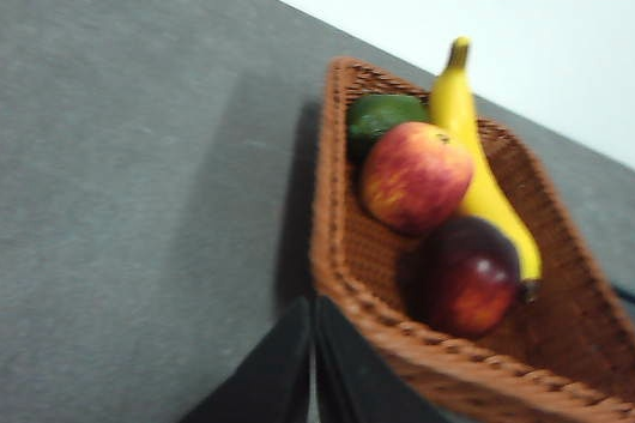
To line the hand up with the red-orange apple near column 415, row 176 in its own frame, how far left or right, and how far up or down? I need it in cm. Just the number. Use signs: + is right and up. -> [+6.2, -4.3]
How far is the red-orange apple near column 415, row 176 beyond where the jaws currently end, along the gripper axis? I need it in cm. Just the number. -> 21.2
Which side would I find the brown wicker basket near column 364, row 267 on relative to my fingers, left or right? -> right
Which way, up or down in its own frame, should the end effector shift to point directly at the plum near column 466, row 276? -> down
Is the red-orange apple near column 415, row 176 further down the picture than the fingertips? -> no
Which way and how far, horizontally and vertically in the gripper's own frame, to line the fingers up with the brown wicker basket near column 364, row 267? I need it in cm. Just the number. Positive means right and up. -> [+3.0, -9.1]
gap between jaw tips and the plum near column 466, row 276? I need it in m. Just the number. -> 0.178
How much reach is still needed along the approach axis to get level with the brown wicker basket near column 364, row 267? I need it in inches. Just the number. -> 7.2
